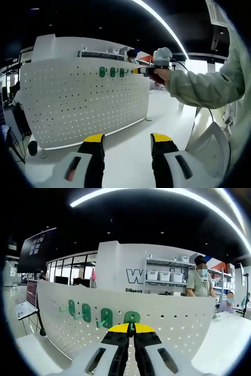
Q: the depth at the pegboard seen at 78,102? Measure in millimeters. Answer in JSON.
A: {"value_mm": 279}
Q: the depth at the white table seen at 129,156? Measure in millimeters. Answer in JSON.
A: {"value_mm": 263}
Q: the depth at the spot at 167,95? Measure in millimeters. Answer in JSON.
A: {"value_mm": 1481}
